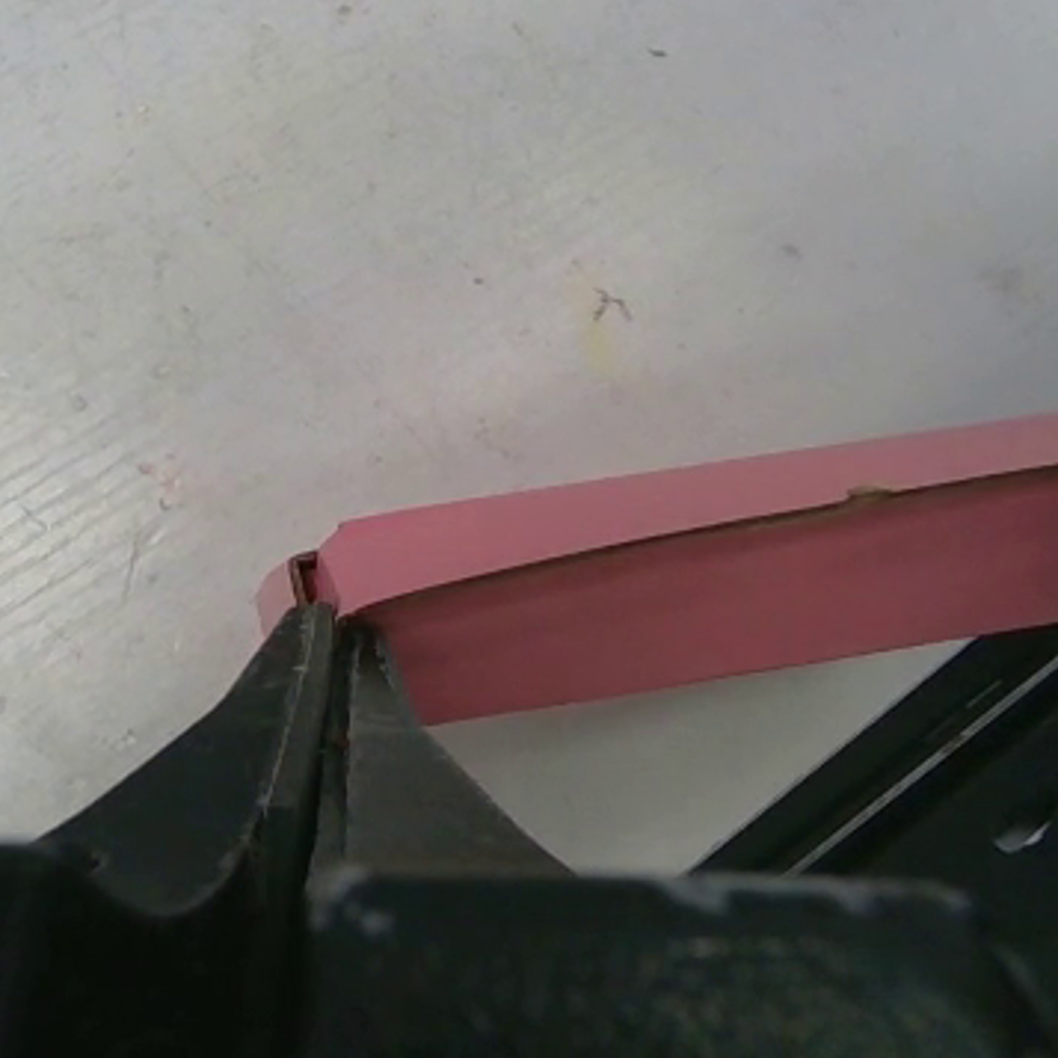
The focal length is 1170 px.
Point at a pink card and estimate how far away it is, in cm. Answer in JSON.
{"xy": [600, 588], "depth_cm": 15.1}
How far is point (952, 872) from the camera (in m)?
0.24
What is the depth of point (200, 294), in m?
0.23
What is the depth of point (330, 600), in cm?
14.9
